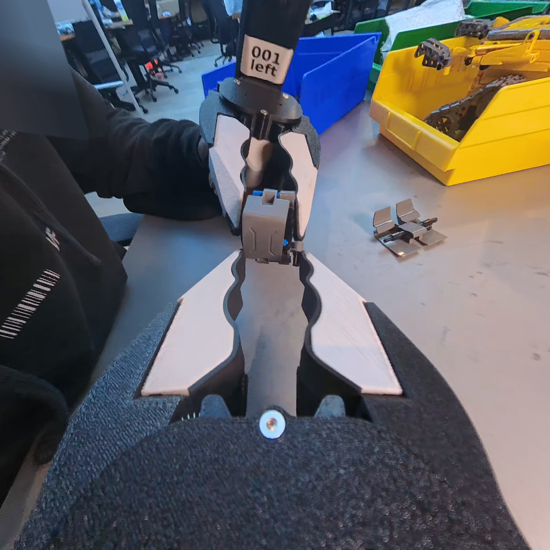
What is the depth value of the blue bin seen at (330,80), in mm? 366 millimeters
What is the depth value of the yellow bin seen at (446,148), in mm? 253 millimeters
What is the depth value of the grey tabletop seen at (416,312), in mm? 191 millimeters
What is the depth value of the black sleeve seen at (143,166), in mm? 306 millimeters
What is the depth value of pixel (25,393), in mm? 145 millimeters
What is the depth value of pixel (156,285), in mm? 246 millimeters
